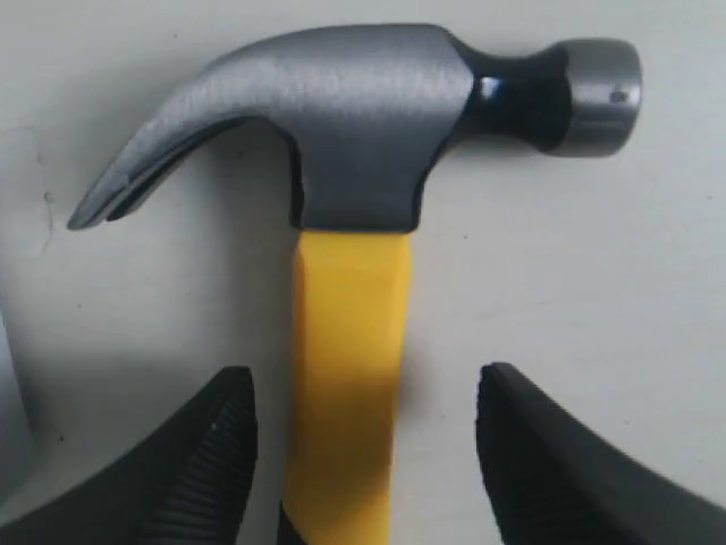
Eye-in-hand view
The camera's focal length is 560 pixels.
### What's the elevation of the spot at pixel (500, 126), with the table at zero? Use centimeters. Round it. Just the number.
2

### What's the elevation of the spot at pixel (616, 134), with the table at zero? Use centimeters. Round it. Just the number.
2

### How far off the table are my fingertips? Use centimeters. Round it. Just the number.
2

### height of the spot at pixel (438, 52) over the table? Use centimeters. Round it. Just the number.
3

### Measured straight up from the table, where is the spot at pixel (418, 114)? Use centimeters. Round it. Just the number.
3

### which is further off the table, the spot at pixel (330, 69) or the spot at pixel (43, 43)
spot at pixel (330, 69)

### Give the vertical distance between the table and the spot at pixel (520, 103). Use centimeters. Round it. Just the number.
2

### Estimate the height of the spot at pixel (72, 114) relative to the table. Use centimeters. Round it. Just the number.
0

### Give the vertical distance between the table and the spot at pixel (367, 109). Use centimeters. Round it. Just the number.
3

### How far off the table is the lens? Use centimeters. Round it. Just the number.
13

